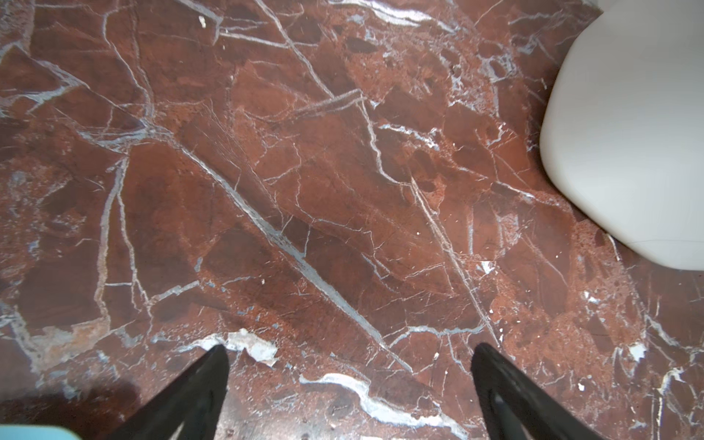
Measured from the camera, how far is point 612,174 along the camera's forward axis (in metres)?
0.186

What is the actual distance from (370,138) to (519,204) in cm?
14.6

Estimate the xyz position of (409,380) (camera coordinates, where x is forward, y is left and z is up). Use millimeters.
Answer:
(171, -40, -104)

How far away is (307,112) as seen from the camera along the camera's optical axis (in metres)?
0.188

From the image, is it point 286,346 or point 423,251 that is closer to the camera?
point 286,346

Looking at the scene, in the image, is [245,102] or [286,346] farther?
[245,102]

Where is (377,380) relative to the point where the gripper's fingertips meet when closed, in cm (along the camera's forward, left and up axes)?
(7.2, -1.9, -5.0)

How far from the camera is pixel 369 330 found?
17.0 centimetres

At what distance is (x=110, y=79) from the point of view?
158 mm

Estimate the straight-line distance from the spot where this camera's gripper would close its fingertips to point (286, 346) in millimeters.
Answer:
77

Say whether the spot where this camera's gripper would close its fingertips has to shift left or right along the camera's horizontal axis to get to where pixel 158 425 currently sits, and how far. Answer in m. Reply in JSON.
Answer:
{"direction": "left", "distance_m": 0.048}

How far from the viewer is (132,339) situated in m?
0.137

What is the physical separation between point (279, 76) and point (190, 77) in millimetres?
60

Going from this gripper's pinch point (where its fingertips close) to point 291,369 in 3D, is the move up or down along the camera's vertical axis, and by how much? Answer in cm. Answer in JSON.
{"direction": "down", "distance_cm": 3.7}

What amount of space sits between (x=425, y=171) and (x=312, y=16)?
0.499 ft

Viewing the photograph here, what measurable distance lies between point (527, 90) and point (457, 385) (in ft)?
0.880

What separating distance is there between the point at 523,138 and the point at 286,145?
0.224m

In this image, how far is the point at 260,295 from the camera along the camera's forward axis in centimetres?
15.7

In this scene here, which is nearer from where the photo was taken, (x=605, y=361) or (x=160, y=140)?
(x=160, y=140)

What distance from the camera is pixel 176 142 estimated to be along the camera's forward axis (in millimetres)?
161

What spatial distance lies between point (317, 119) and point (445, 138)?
0.366 feet

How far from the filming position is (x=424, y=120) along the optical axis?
0.214m

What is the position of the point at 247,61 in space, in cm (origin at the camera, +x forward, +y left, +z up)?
(18.3, 7.6, 10.9)

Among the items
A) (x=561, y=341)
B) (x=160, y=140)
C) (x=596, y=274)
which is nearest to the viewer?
(x=160, y=140)

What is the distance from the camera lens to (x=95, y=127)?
151 millimetres

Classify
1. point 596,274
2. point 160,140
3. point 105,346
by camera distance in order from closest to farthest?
point 105,346, point 160,140, point 596,274

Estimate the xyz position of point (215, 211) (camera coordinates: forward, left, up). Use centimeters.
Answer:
(16.0, 8.8, 0.4)
